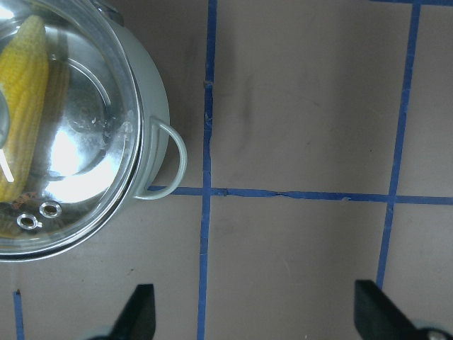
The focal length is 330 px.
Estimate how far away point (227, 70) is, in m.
0.385
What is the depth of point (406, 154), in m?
0.409
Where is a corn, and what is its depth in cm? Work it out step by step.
Position in the image: (25, 92)
Endpoints: (24, 21), (24, 185)
Size in pixels = 185 - 21 = 164 px
True size ~ 15.6 cm
Depth = focal length * true size / size in pixels = 330 * 15.6 / 164 = 31.4 cm
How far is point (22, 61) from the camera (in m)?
0.294
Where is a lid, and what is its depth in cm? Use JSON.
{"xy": [78, 163], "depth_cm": 35.4}
